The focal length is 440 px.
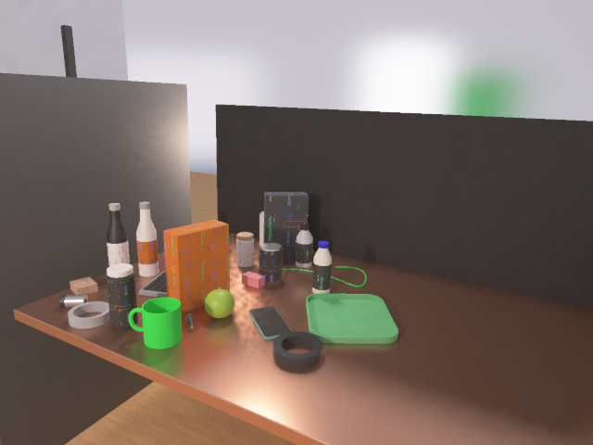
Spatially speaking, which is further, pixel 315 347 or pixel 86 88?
pixel 86 88

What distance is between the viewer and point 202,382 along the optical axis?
0.875 m

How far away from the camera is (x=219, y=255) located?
3.929ft

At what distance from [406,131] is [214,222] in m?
0.673

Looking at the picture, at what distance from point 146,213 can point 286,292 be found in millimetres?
491

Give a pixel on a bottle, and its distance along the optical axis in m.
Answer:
[117,237], 1.309 m

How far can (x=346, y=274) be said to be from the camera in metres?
1.436

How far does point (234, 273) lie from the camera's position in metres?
1.421

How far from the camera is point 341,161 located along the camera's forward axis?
5.001 feet

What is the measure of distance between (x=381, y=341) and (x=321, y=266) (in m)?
0.301

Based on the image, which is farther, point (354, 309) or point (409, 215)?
point (409, 215)

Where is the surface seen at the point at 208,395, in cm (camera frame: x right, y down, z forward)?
(-17.0, 33.5, 84.4)

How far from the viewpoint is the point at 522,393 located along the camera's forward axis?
87.3 centimetres

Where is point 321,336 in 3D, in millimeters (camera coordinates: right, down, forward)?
(58, 271, 1031)

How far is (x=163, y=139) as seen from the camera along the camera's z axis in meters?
1.725

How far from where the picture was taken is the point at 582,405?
2.769 feet

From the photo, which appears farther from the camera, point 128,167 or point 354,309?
point 128,167

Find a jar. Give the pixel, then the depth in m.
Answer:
(245,249), 1.441 m

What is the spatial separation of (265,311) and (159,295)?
0.315m
